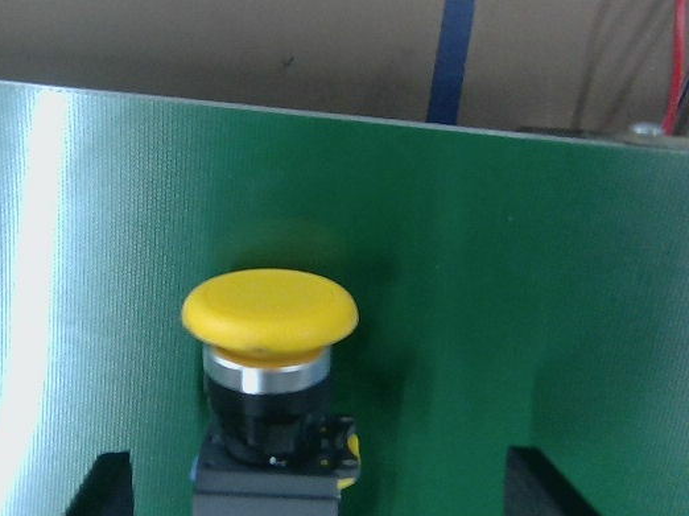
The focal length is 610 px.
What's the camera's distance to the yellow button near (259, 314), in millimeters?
About 132 mm.
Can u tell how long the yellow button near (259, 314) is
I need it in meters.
About 0.040 m.
